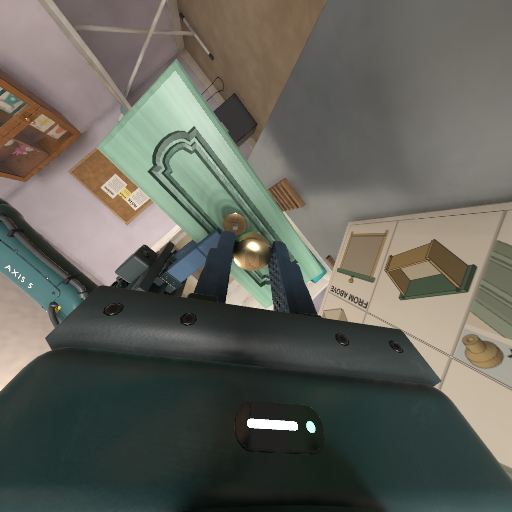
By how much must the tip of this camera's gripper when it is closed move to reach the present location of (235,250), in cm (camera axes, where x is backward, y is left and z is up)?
(1.3, 1.2, -0.3)

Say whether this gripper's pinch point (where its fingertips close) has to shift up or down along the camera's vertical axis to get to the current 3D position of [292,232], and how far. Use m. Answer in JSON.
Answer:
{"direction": "up", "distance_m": 0.021}

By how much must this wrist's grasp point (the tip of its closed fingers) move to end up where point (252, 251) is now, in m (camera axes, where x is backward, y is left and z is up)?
(0.015, -0.001, -0.004)

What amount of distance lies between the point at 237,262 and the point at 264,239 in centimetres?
2.7

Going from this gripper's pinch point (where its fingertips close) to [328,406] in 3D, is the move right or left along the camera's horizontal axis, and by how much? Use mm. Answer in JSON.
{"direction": "right", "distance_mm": 20}

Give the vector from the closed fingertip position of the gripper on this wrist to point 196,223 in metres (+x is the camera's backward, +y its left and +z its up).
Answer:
(-0.053, 0.061, 0.028)

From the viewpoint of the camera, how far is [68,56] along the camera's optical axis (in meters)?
1.315

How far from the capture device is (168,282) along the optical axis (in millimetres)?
217

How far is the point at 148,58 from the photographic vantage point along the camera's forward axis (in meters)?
1.750

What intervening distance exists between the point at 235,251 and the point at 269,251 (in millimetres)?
25

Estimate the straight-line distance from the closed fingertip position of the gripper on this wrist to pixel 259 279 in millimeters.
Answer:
115

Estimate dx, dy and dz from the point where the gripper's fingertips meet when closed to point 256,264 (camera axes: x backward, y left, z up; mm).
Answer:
(9, -3, -13)

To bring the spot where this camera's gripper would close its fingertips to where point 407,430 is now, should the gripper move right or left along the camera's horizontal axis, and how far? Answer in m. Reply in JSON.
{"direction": "right", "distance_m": 0.038}

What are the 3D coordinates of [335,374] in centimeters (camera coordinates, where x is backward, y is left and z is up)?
(-5.5, -2.3, -3.4)

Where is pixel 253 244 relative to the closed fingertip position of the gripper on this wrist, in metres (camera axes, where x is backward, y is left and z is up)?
(0.017, -0.001, 0.001)

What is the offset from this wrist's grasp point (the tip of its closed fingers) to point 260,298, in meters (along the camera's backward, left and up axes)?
(-0.114, -0.009, -0.066)

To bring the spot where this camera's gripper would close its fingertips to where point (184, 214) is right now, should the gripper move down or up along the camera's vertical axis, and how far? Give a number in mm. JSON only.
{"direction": "up", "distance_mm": 36}

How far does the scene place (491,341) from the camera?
0.476 ft

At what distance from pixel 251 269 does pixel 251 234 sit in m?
0.027

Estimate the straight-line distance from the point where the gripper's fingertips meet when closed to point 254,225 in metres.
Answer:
0.069
